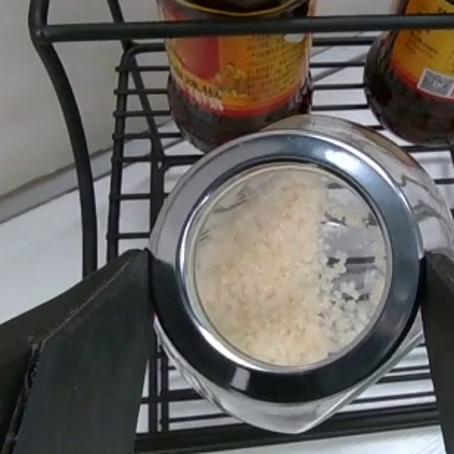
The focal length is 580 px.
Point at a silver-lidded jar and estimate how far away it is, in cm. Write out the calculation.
Location: (292, 241)
Edges: (201, 159), (389, 367)
Apparent size = sqrt((389 - 201)^2 + (367 - 159)^2) = 280 px
Real size: about 6.4 cm
Depth = focal length * real size / apparent size = 580 * 6.4 / 280 = 13.3 cm
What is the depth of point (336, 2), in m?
0.456
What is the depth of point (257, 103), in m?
0.224
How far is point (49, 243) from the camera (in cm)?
38.8
